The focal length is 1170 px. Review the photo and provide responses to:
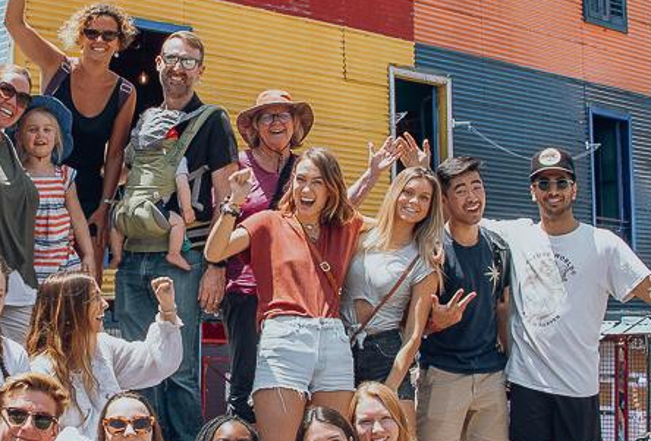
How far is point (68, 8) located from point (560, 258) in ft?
25.5

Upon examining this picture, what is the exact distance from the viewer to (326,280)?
5552mm

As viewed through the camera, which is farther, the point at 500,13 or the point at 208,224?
the point at 500,13

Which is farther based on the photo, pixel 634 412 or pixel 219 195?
pixel 634 412

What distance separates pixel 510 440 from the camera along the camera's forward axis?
6.06 meters

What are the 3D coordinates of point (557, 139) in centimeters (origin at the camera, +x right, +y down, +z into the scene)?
(362, -125, 1863)

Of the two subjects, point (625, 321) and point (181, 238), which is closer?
point (181, 238)

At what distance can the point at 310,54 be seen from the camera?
49.1 feet

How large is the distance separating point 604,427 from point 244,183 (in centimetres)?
1160

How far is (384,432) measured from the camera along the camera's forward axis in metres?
5.09

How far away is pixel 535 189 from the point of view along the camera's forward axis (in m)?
6.28

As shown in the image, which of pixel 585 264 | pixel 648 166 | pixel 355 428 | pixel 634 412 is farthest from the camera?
pixel 648 166

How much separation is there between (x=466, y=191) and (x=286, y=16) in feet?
29.6

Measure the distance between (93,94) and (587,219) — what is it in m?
13.6

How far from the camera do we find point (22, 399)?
3.82 metres

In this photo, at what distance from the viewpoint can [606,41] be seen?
784 inches

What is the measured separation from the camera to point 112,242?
5937mm

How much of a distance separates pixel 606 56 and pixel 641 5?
1.47m

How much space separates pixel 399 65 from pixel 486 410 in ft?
34.9

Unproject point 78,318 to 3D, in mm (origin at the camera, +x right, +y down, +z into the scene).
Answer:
(-1053, 419, 4925)

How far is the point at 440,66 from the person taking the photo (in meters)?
16.8

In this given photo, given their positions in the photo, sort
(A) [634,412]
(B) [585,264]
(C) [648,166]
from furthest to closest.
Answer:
(C) [648,166], (A) [634,412], (B) [585,264]

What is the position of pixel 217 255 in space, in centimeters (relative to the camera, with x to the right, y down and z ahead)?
(-51, 17, 549)
